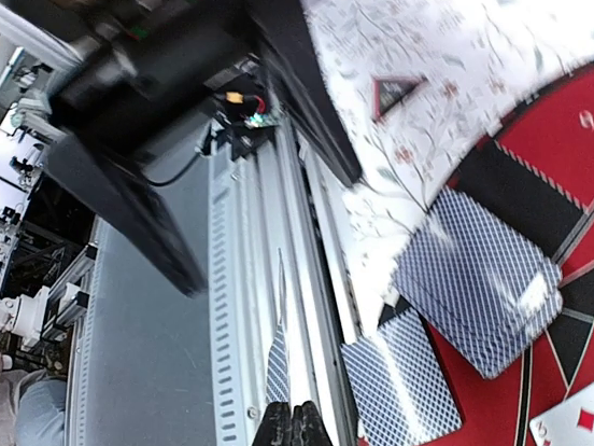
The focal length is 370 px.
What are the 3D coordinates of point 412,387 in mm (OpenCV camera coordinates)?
(74, 103, 209)

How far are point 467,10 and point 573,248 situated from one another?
28.1 cm

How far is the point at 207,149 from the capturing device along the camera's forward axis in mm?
534

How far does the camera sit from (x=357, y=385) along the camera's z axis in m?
0.232

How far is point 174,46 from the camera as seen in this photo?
0.118m

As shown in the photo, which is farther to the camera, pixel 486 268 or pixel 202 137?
pixel 202 137

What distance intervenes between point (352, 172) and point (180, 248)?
0.239 ft

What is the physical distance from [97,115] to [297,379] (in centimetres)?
23.1

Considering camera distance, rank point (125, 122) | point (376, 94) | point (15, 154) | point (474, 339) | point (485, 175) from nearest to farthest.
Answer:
point (125, 122)
point (474, 339)
point (485, 175)
point (376, 94)
point (15, 154)

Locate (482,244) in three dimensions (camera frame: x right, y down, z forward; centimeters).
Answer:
(11.1, 1.2, 20.0)

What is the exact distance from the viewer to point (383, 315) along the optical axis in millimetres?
248

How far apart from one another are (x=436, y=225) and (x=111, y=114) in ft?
0.653

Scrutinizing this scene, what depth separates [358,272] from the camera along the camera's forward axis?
28.0 centimetres

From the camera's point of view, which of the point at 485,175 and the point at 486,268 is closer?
the point at 486,268

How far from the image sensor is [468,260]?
0.205 metres

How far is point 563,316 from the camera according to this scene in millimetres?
169

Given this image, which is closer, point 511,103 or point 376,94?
point 511,103

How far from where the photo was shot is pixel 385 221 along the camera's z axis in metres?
0.284

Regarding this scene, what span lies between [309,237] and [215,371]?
15.6 centimetres

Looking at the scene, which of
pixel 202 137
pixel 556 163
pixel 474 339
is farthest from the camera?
pixel 202 137

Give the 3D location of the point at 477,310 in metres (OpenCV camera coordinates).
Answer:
(0.104, 0.050, 0.191)

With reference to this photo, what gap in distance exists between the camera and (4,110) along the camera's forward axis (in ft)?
2.457

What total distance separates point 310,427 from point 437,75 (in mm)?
327
